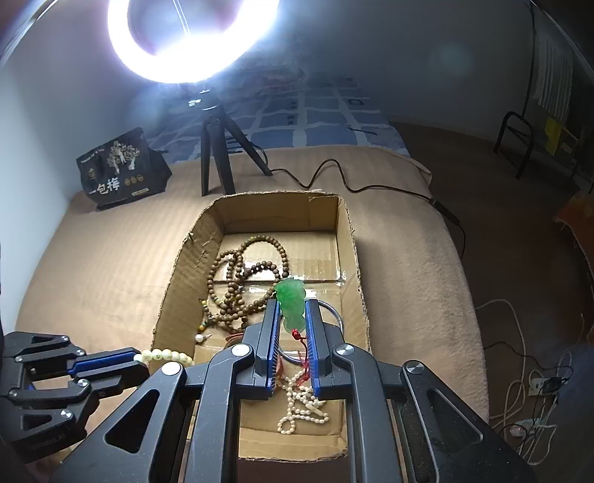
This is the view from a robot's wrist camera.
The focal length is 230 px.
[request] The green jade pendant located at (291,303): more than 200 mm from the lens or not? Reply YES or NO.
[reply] NO.
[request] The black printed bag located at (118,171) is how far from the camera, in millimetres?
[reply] 371 mm.
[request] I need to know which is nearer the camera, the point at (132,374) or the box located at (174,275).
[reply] The point at (132,374).
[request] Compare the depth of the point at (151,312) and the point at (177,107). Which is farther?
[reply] The point at (177,107).
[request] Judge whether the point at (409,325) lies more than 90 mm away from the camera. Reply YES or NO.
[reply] YES.
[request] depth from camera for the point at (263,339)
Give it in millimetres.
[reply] 87 mm.
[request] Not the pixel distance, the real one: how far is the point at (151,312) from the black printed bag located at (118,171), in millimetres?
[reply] 339 mm.
